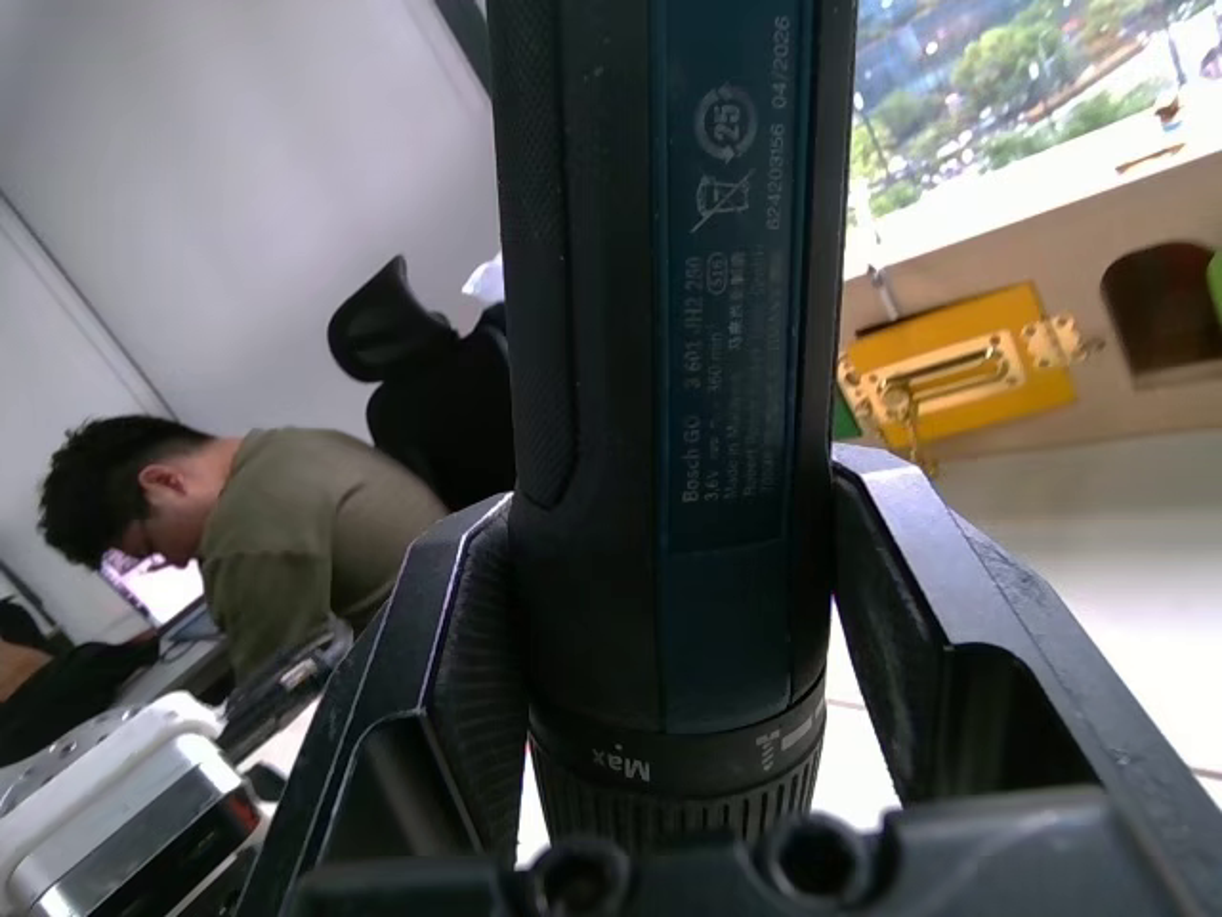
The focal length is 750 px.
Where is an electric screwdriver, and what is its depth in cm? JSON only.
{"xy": [673, 132], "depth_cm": 5.9}
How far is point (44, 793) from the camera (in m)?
0.14
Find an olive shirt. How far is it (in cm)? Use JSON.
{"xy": [308, 572], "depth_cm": 88.6}
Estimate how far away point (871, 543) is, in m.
0.07
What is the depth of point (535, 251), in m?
0.07
